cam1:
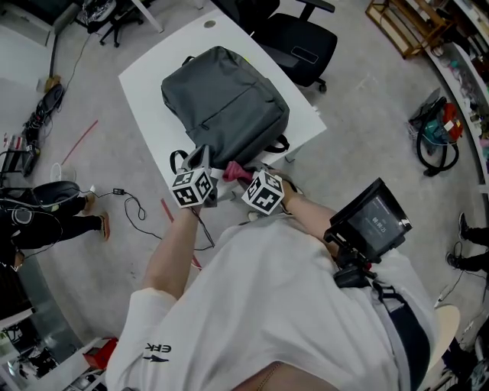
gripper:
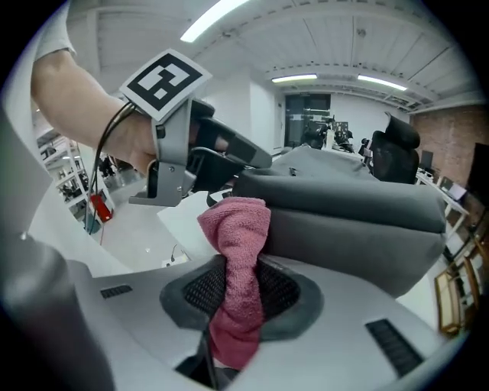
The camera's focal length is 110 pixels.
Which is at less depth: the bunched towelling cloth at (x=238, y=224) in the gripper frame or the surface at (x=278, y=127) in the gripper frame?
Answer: bunched towelling cloth at (x=238, y=224) in the gripper frame
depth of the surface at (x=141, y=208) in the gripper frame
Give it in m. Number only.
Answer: 1.65
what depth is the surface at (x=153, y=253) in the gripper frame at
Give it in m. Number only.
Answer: 0.95
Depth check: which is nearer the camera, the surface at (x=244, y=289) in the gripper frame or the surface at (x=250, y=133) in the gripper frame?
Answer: surface at (x=244, y=289) in the gripper frame
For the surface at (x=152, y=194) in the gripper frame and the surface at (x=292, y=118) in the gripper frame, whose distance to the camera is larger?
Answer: surface at (x=292, y=118) in the gripper frame
